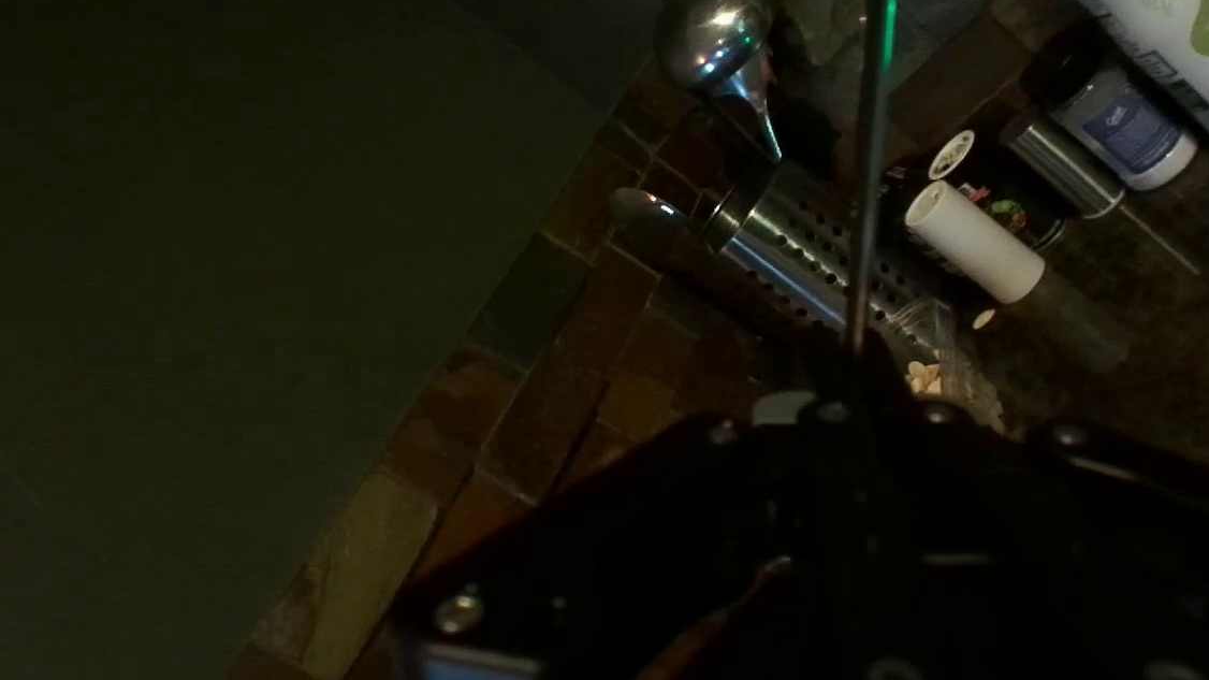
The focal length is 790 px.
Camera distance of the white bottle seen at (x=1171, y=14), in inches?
Looks like 15.9 inches.
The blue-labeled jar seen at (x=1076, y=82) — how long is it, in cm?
around 11.0 centimetres
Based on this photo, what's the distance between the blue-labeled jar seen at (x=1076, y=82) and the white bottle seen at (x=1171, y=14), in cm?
About 6.0 centimetres apart.
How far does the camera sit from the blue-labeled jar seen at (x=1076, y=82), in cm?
Looks like 45.5 centimetres.
